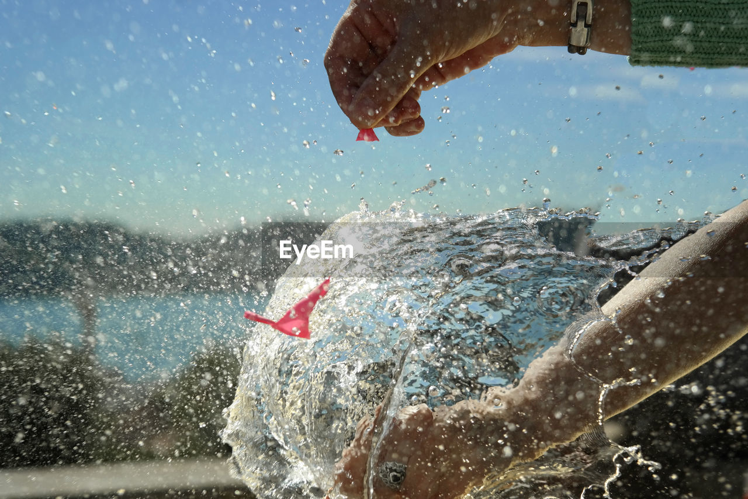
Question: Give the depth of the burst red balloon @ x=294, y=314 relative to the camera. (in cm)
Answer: 37.9 cm

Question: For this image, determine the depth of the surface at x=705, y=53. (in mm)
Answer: 279 mm

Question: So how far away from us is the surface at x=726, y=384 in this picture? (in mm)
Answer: 457 mm

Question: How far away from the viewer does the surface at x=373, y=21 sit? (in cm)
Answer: 31.0 cm

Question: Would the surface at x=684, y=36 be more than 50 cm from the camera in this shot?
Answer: no

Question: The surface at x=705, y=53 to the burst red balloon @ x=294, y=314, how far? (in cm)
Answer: 27.9 cm

